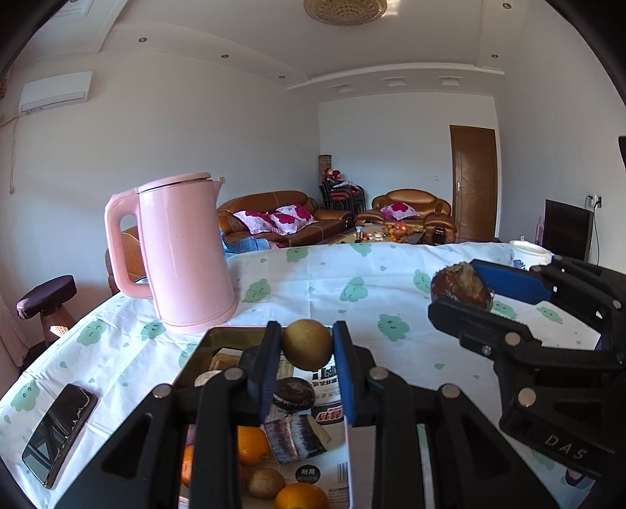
### What is the true 3D distance from the spot at [231, 394] to the spot at [402, 343], in cm?
25.8 cm

### What is the true 3D distance from the spot at [140, 270] to the spot at [262, 183], in cm?
248.9 cm

### What is the true 3D distance from the spot at [418, 262] to the spot at [388, 179], in cm?
412.7 cm

### what is distance of the spot at [262, 183] to the camera
[cm]
331.8 cm

### depth of the spot at [140, 270]
[cm]
119.4 cm

